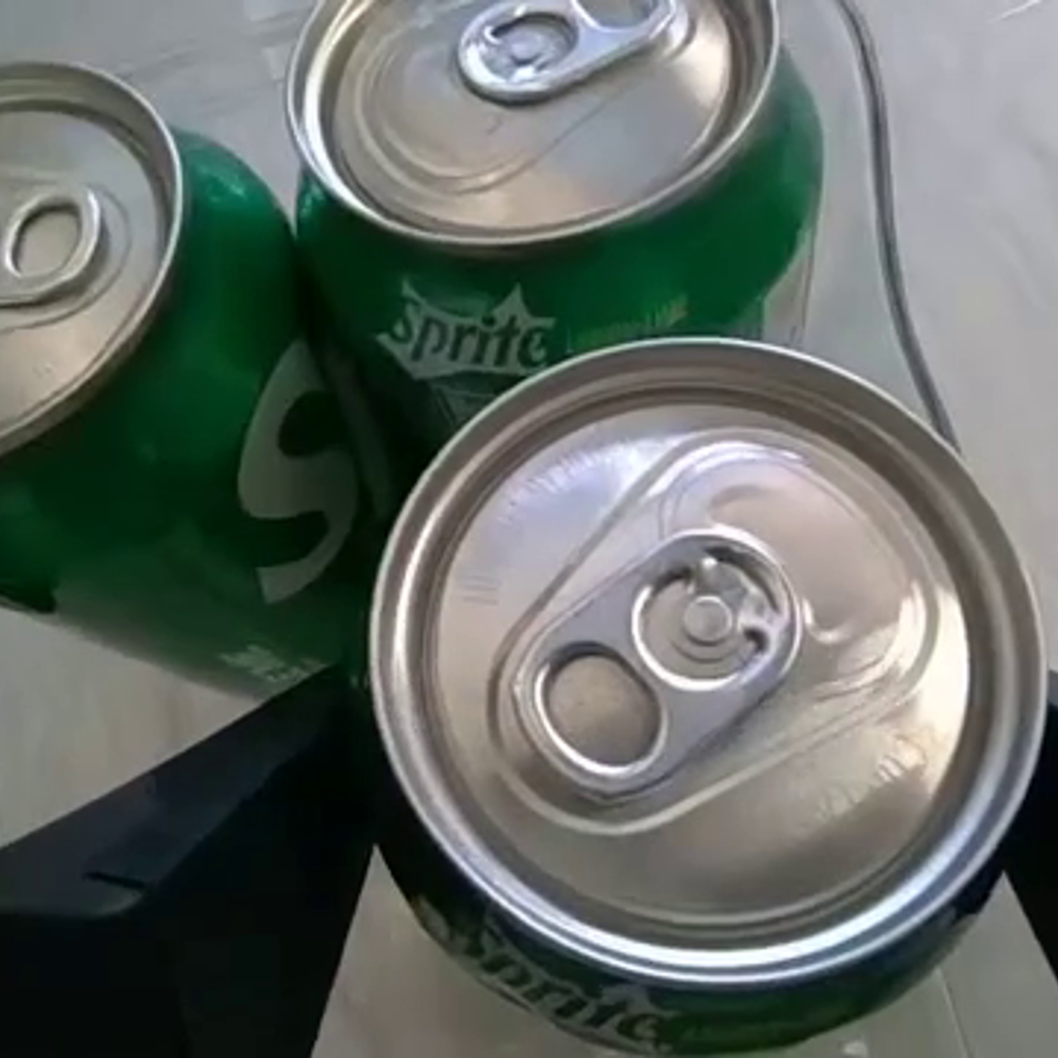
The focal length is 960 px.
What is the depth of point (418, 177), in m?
0.098
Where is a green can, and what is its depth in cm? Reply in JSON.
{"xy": [13, 351], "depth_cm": 9.6}
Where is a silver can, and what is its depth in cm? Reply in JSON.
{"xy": [706, 642], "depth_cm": 7.6}
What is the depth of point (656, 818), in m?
0.074
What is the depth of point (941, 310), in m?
0.228
